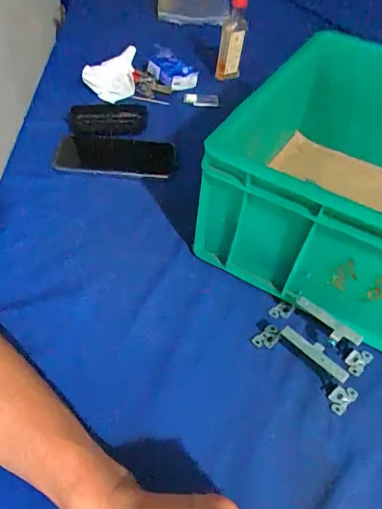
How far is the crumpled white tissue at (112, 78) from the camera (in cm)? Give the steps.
Edge pixels: (128, 46), (128, 98)
Actual size ≈ 8.3 cm
Size in the image = 98 - 46 = 52 px
Focal length ≈ 420 px
Distance = focal length * actual size / size in the image = 420 * 8.3 / 52 = 67.0 cm
